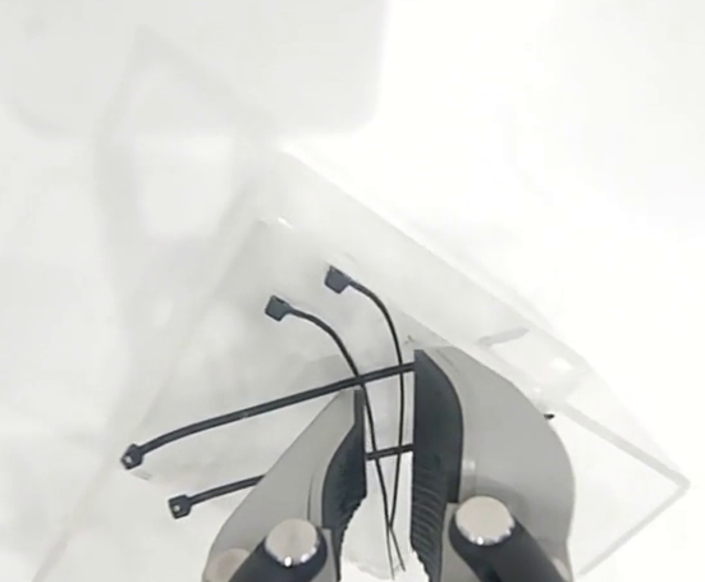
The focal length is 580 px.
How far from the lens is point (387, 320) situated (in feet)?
0.432

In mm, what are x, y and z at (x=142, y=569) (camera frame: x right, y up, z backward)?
(-61, -83, -159)

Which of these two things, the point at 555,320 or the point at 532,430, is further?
the point at 555,320

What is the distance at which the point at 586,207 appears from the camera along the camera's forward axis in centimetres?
12.3

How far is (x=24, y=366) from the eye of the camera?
0.134 m

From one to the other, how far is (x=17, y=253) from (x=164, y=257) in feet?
0.096

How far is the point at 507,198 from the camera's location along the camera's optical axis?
122 millimetres

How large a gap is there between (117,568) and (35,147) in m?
0.115

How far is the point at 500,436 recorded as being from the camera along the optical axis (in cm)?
8.6

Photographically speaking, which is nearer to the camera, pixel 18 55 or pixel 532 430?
pixel 532 430

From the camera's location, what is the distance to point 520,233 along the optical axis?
0.410 ft

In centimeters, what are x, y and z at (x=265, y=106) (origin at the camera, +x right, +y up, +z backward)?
(-1.6, 3.3, -11.6)

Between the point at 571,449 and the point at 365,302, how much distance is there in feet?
0.232

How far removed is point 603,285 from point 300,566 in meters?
0.095

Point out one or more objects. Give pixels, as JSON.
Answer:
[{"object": "clear square plate", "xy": [572, 448]}]

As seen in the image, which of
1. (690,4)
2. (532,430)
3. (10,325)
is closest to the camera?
(532,430)

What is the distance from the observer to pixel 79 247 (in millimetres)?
125

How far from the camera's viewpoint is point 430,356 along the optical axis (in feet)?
0.340
